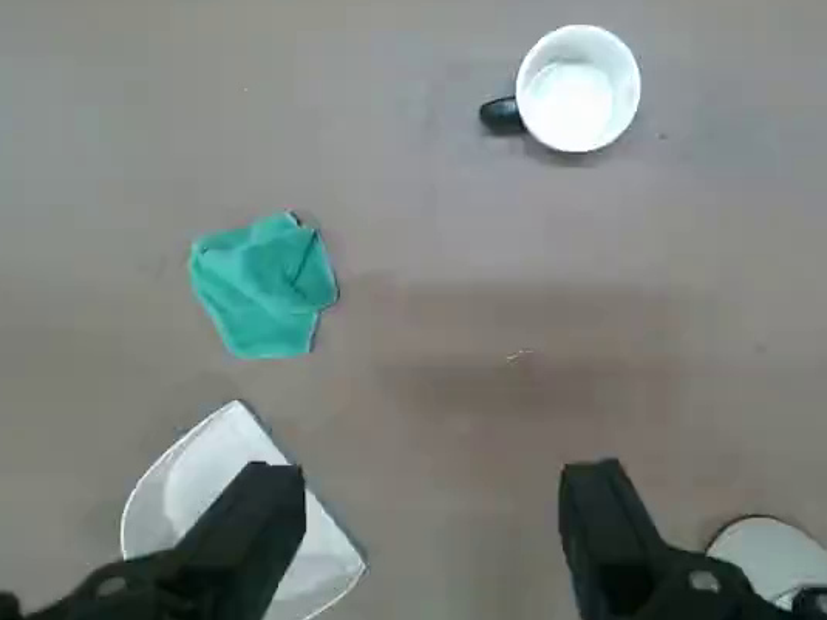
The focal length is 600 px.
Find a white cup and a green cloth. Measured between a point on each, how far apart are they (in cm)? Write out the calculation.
White cup: pixel (578, 87), depth ~ 52.6 cm
Green cloth: pixel (265, 286), depth ~ 54.7 cm
Offset across the image ~ 33.4 cm
Depth offset = 54.7 - 52.6 = 2.1 cm
Distance = sqrt(offset across the image**2 + depth offset**2) = sqrt(33.4**2 + 2.1**2) = 33.5 cm
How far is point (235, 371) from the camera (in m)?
0.599
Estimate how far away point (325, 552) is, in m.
0.627
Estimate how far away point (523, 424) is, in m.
0.597
